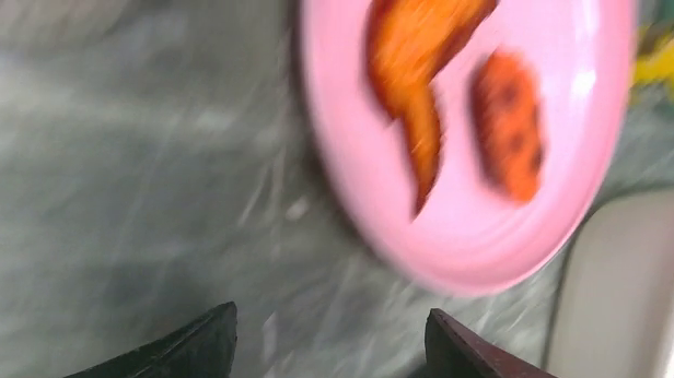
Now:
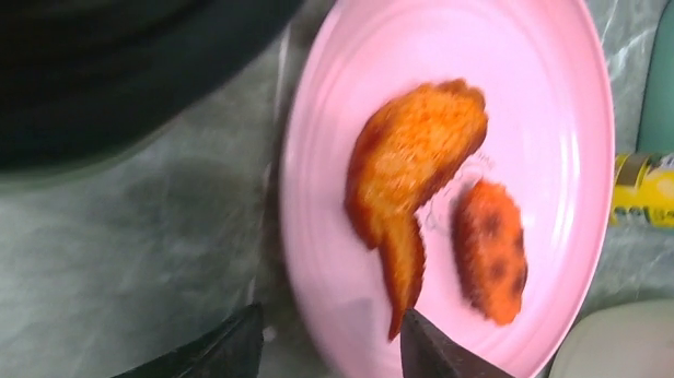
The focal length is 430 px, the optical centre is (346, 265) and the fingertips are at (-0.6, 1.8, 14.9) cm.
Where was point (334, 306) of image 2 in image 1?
[361, 180]
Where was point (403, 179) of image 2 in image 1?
[418, 44]
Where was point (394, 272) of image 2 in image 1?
[415, 145]
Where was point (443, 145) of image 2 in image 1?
[457, 5]
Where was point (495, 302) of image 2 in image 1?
[513, 180]
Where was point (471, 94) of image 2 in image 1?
out of view
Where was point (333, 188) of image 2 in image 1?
[351, 56]
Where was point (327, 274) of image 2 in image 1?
[353, 147]
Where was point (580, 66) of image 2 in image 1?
out of view
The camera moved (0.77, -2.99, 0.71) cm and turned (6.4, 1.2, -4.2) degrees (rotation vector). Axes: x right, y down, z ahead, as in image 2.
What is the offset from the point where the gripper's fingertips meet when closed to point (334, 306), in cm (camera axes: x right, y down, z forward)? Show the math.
Same point in image 1: (361, 180)
Lens distortion: small
Corrected for the turn = (361, 180) rotated by (-6.4, -1.2, 4.2) degrees = (356, 230)
Shift in y = 230 - 306 = -76 px
Pixels from centre = 230 - 265 = -35 px
Depth = (focal length * move down - pixels from centre * move ahead) / shift = (430 * (-2.99) - (-35) * 0.71) / (-76) = (-1285.7 - (-24.85)) / (-76) = -1260.85 / (-76) = 16.6 cm
Right of the camera = (x - centre x) * depth / focal length = (334 - 346) * 16.6 / 430 = -0.5 cm
Down from the camera = (y - centre y) * depth / focal length = (306 - 265) * 16.6 / 430 = 1.6 cm
From the fingertips = (right, down, depth) - fingertips = (-0.5, 1.6, 16.6) - (-0.6, 1.8, 14.9) = (0.1, -0.2, 1.7) cm
Between the fingers? maybe
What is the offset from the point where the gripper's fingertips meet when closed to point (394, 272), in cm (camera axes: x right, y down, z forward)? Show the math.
Same point in image 1: (415, 145)
Lens distortion: small
Corrected for the turn = (415, 145) rotated by (-6.4, -1.2, 4.2) degrees = (411, 201)
Shift in y = 201 - 272 = -71 px
Pixels from centre = 201 - 265 = -64 px
Depth = (focal length * move down - pixels from centre * move ahead) / shift = (430 * (-2.99) - (-64) * 0.71) / (-71) = (-1285.7 - (-45.44)) / (-71) = -1240.26 / (-71) = 17.5 cm
Right of the camera = (x - centre x) * depth / focal length = (394 - 346) * 17.5 / 430 = 2.0 cm
Down from the camera = (y - centre y) * depth / focal length = (272 - 265) * 17.5 / 430 = 0.3 cm
From the fingertips = (right, down, depth) - fingertips = (2.0, 0.3, 17.5) - (-0.6, 1.8, 14.9) = (2.6, -1.5, 2.6) cm
Between the fingers? no
